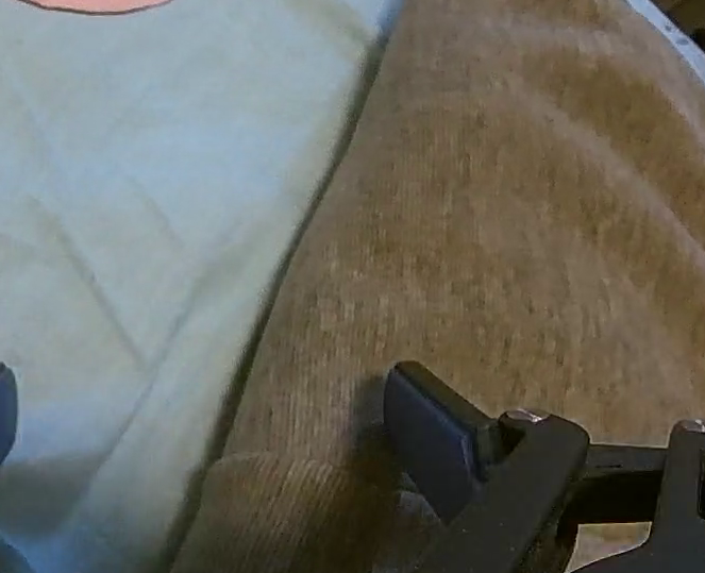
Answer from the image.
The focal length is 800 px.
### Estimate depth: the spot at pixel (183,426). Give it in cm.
Roughly 19.5 centimetres from the viewpoint.

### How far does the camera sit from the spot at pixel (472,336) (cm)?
17.3 centimetres or so.

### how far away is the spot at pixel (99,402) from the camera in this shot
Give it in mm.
Roughly 184 millimetres from the viewpoint.

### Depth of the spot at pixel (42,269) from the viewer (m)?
About 0.186 metres from the camera.

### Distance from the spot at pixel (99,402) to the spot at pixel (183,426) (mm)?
Roughly 23 millimetres.

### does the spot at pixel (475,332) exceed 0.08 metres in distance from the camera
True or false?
True.

